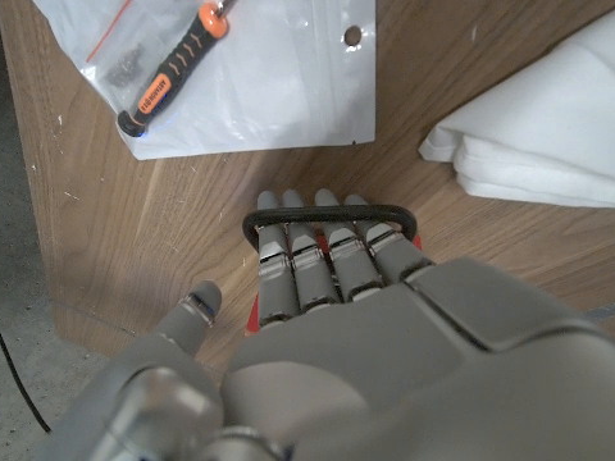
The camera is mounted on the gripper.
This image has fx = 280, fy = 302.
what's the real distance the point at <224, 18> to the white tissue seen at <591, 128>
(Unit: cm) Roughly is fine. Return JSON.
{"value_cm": 17}

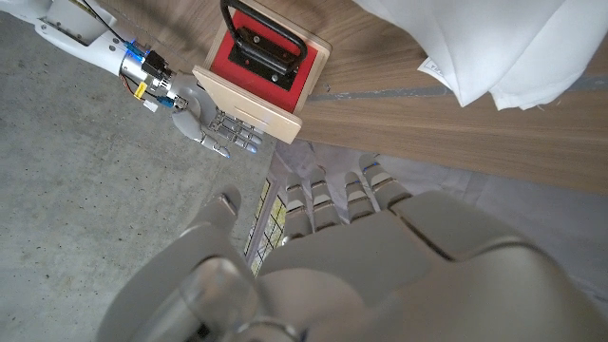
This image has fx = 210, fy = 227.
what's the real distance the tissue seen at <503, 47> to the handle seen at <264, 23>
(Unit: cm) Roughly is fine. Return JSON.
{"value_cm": 21}

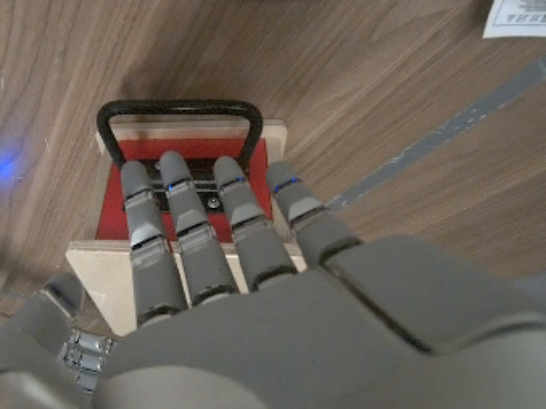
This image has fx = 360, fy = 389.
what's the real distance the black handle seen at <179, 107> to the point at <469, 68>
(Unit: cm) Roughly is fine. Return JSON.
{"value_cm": 19}

